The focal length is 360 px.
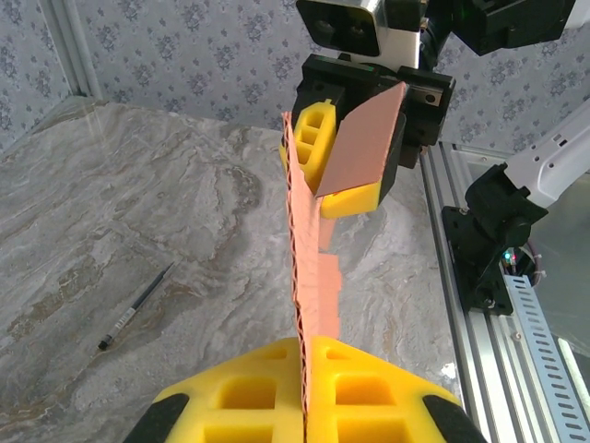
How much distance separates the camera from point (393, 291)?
19.70 inches

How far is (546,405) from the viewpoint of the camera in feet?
1.369

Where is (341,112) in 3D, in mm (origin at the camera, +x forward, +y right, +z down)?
(231, 27, -70)

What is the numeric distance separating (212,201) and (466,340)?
411mm

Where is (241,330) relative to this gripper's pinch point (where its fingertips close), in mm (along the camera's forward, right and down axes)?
(339, -70, 95)

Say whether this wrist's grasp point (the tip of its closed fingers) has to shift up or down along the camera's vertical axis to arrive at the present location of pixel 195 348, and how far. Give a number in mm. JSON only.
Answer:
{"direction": "down", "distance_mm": 109}

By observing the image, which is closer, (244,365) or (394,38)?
(244,365)

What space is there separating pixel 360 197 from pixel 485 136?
677 millimetres

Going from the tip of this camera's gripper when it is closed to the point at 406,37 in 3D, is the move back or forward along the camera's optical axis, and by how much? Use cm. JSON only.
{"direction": "forward", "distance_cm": 11.0}

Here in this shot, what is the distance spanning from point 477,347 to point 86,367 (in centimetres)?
46.0

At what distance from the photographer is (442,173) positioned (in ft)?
2.311

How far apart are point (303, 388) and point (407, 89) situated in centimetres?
20.3

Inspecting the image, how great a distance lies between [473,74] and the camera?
0.669m

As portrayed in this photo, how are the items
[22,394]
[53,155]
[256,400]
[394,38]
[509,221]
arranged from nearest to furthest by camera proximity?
[256,400]
[394,38]
[22,394]
[509,221]
[53,155]

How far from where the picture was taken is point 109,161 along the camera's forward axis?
0.603m

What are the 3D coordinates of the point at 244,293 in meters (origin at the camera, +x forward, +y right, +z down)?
(0.468, -0.071, 0.091)

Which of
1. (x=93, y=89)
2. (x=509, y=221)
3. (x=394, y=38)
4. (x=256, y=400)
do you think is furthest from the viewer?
(x=93, y=89)

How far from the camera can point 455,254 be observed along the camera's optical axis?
0.549 m

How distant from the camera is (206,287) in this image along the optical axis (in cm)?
46.6

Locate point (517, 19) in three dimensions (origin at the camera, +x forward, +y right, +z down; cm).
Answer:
(24.4, 14.9, -13.8)

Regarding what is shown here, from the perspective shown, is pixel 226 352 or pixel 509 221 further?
pixel 509 221

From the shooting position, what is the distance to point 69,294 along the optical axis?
1.424 ft

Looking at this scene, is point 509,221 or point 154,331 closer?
point 154,331

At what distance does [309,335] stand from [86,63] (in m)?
0.862

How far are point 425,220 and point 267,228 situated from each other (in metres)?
0.266

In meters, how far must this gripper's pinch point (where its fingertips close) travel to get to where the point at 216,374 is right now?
0.029

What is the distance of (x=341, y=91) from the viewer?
0.224 meters
